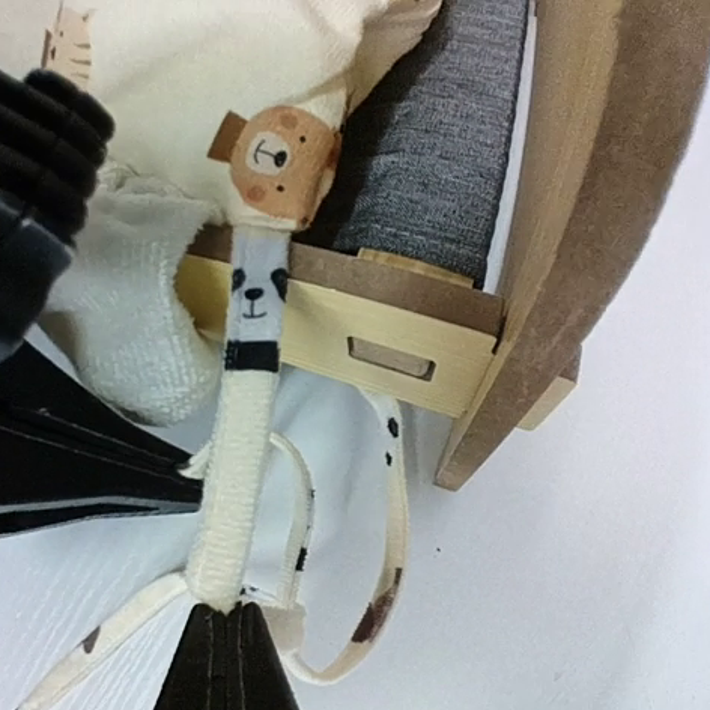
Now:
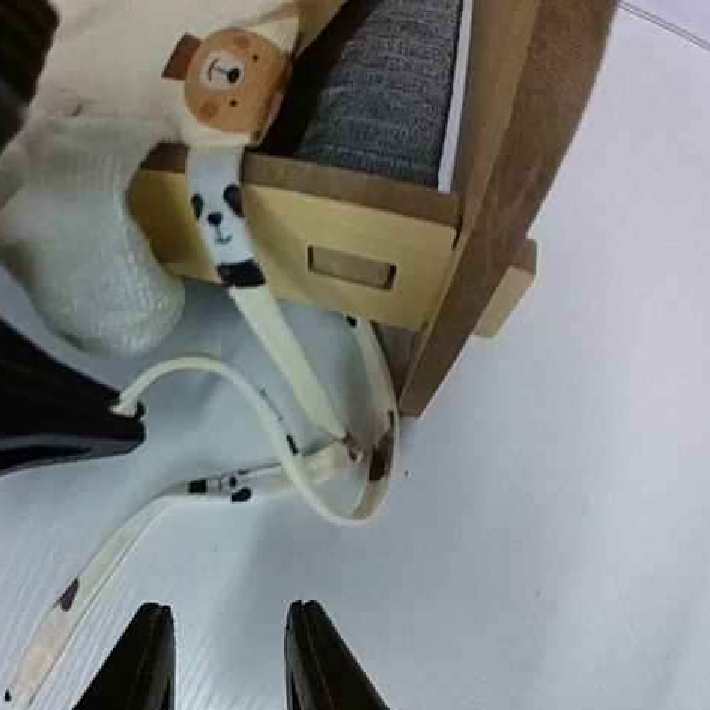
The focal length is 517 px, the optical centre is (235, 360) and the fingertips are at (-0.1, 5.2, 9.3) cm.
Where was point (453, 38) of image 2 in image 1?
[511, 98]
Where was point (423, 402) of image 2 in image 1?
[462, 478]
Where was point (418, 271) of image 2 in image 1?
[458, 369]
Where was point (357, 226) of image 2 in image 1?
[396, 325]
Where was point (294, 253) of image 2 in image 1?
[334, 339]
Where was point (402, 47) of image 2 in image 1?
[457, 110]
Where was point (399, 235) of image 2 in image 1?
[438, 337]
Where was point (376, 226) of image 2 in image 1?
[415, 327]
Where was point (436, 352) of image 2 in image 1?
[477, 440]
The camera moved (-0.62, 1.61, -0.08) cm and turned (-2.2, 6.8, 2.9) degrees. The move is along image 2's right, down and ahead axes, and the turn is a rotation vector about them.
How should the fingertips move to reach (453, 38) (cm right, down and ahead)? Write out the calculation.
Same point in image 1: (511, 98)
Lens distortion: too large to triangulate
Estimated depth ≈ 14.0 cm
Right of the camera ≈ 7.3 cm
Down from the camera ≈ -10.8 cm
Offset = (right, down, depth) − fingertips = (7.3, -10.8, 14.0) − (-0.1, 5.2, 9.3) = (7.4, -16.0, 4.7) cm
Between the fingers? no
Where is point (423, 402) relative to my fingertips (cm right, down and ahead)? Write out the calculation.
Same point in image 1: (462, 478)
Lens distortion: too large to triangulate
Estimated depth ≈ 15.9 cm
Right of the camera ≈ 6.1 cm
Down from the camera ≈ 1.4 cm
Offset = (right, down, depth) − fingertips = (6.1, 1.4, 15.9) − (-0.1, 5.2, 9.3) = (6.2, -3.8, 6.6) cm
Between the fingers? no
